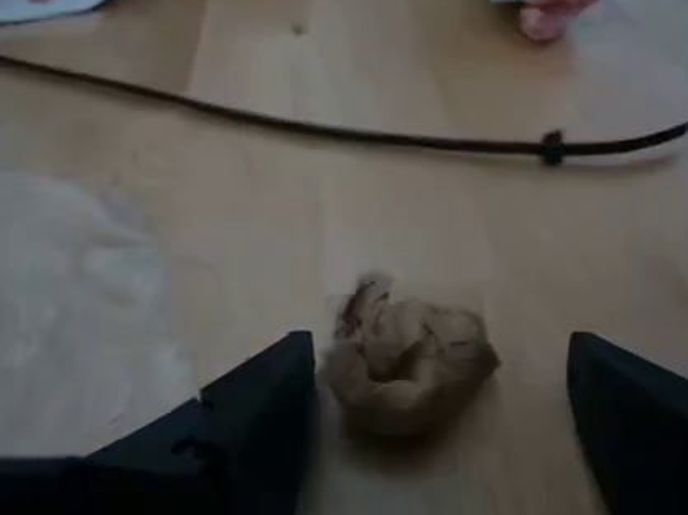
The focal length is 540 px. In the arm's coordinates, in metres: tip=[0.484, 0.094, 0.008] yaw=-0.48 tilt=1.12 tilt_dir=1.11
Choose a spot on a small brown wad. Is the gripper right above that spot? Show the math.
Small brown wad: pixel (407, 364)
Going straight down, the gripper lands at: (438, 354)
Gap right in the picture ≈ -0.006 m
Gap up in the picture ≈ -0.011 m
Picture right, in the arm's axes = (cos(yaw), sin(yaw)) = (cos(-0.48), sin(-0.48)) = (0.887, -0.462)
Picture up, in the arm's axes = (-sin(yaw), cos(yaw)) = (0.462, 0.887)
Move = gap right × picture right + gap up × picture up = -0.006 × (0.887, -0.462) + (-0.011) × (0.462, 0.887) = (-0.010, -0.007) m
Goal = tip + move = (0.484, 0.094) + (-0.010, -0.007) = (0.474, 0.087) m
Distance to move = √((-0.010)² + (-0.007)²) = 0.012 m
Lined up (within 0.02 m)? 0.012 < 0.02, so yes
